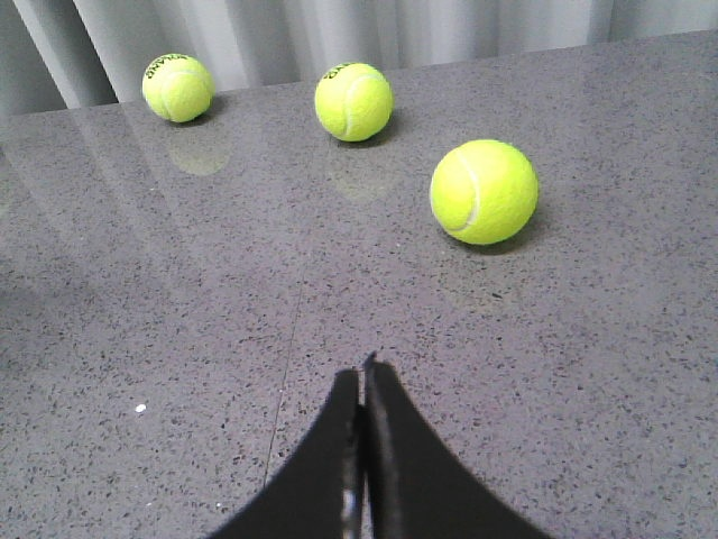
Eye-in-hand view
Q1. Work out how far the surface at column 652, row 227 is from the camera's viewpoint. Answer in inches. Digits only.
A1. 14.1

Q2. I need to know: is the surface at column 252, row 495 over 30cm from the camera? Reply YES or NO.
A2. NO

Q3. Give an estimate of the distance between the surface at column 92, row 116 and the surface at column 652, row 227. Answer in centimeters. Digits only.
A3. 57.9

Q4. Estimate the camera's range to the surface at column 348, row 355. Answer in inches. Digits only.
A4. 12.3

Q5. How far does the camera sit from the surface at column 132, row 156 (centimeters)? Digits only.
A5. 54.2

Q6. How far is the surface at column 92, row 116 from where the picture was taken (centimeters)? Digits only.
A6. 63.3

